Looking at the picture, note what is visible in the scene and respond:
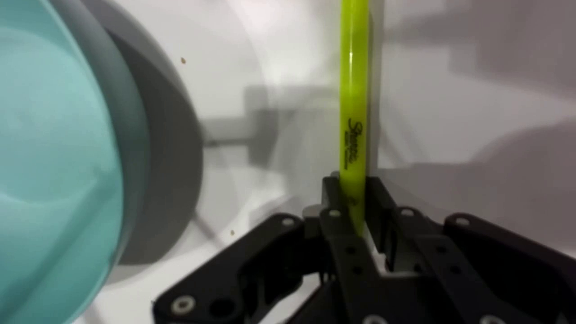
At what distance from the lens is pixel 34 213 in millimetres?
184

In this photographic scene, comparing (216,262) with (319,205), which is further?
(319,205)

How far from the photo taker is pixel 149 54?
16.5 centimetres

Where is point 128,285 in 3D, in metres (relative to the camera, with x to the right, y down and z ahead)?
(-0.102, 0.077, 0.209)

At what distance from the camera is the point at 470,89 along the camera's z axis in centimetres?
16.8

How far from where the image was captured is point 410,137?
0.176 m

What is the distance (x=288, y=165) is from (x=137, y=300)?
0.135 metres

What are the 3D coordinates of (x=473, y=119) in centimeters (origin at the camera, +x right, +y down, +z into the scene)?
(9.5, -2.3, 17.3)

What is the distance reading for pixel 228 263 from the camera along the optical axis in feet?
0.324

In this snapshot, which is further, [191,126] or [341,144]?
[191,126]

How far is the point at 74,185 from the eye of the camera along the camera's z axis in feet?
0.590

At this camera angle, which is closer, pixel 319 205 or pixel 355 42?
pixel 355 42

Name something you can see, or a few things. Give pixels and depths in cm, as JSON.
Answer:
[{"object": "yellow pen", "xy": [354, 90], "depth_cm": 14.7}, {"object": "bowl", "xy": [54, 135], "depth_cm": 17.2}]

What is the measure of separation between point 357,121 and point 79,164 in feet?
0.480

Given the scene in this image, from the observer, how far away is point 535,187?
184 millimetres

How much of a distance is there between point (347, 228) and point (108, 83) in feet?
0.306

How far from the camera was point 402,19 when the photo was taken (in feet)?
0.519

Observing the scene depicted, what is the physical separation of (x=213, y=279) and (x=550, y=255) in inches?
4.04
